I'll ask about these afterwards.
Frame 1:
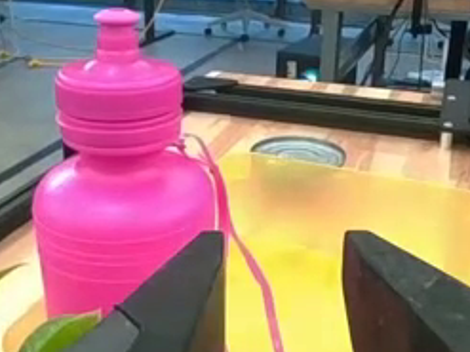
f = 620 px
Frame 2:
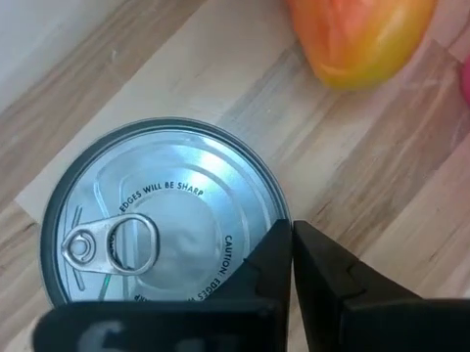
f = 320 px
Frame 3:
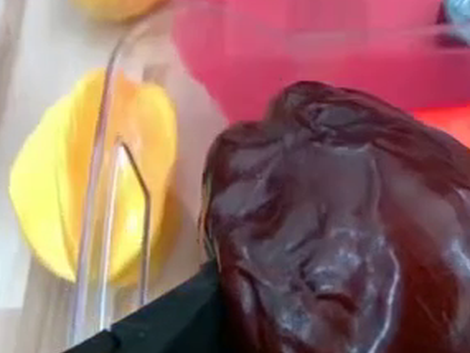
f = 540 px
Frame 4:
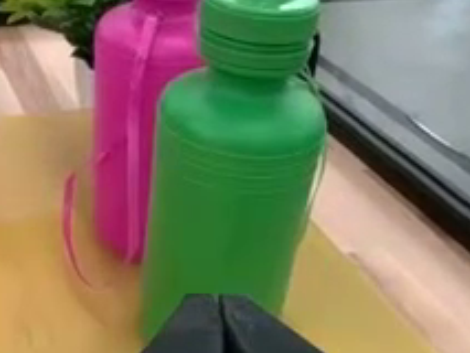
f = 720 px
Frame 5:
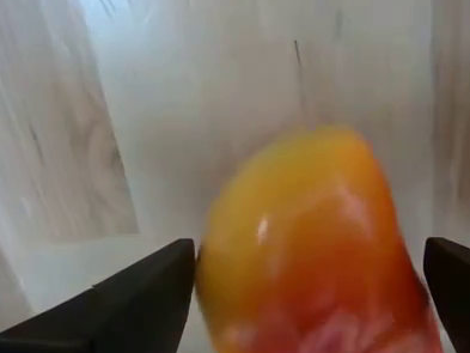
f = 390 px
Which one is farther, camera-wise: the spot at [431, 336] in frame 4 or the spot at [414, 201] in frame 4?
the spot at [414, 201] in frame 4
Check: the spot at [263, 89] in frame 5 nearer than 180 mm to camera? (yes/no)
yes
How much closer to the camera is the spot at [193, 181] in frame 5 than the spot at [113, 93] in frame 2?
23 mm
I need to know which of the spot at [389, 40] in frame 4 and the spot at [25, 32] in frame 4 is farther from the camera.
the spot at [389, 40] in frame 4
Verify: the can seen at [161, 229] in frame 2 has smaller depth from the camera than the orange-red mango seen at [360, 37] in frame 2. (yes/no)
no
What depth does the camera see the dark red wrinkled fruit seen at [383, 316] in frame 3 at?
approx. 80 mm
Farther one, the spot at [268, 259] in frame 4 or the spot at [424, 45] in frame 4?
the spot at [424, 45] in frame 4
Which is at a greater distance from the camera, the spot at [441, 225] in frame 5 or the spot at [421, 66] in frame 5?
the spot at [441, 225] in frame 5
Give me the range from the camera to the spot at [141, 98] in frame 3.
approx. 264 mm
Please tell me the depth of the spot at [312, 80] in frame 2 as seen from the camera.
approx. 134 mm
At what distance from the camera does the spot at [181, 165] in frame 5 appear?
approx. 115 mm
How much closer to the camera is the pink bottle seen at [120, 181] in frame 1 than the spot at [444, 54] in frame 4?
3070 mm
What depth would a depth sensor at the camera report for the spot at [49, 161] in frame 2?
approx. 141 mm
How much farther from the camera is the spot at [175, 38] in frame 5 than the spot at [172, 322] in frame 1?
30 mm
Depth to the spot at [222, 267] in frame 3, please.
approx. 100 mm
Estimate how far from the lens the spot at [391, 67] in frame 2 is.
approx. 102 mm
